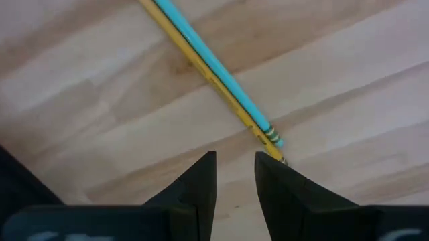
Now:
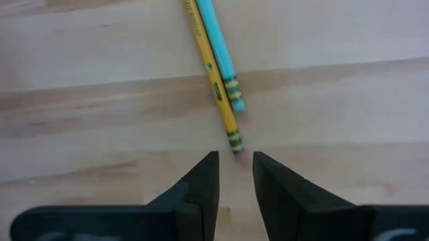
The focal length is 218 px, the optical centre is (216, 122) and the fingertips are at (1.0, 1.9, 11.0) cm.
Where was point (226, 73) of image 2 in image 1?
[265, 127]
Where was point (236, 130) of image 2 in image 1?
[282, 158]
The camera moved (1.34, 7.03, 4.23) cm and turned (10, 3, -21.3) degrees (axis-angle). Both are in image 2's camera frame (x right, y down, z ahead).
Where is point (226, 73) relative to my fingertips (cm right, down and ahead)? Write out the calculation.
Same point in image 1: (265, 127)
Lens distortion: small
With the camera's turn undone = (265, 127) rotated by (-10, -3, 21.3) degrees = (242, 180)
Parallax in y = 180 − 73 = 107 px
Pixels from centre = 180 − 122 = 58 px
Depth = (focal length × move down − pixels from centre × move ahead) / parallax = (218 × 7.03 − 58 × 4.23) / 107 = (1532.54 − 245.34) / 107 = 1287.2 / 107 = 12.0 cm
Right of the camera = (x − centre x) × depth / focal length = (226 − 216) × 12.0 / 218 = 0.6 cm
Down from the camera = (y − centre y) × depth / focal length = (73 − 122) × 12.0 / 218 = -2.7 cm
Offset = (right, down, depth) − fingertips = (0.6, -2.7, 12.0) − (1.0, 1.9, 11.0) = (-0.4, -4.6, 1.0) cm
Between the fingers? no
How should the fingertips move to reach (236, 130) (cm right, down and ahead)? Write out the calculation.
Same point in image 1: (282, 158)
Lens distortion: small
With the camera's turn undone = (282, 158) rotated by (-10, -3, 21.3) degrees = (248, 218)
Parallax in y = 218 − 130 = 88 px
Pixels from centre = 218 − 122 = 96 px
Depth = (focal length × move down − pixels from centre × move ahead) / parallax = (218 × 7.03 − 96 × 4.23) / 88 = (1532.54 − 406.08) / 88 = 1126.46 / 88 = 12.8 cm
Right of the camera = (x − centre x) × depth / focal length = (236 − 216) × 12.8 / 218 = 1.2 cm
Down from the camera = (y − centre y) × depth / focal length = (130 − 122) × 12.8 / 218 = 0.5 cm
Offset = (right, down, depth) − fingertips = (1.2, 0.5, 12.8) − (1.0, 1.9, 11.0) = (0.2, -1.4, 1.8) cm
Between the fingers? no
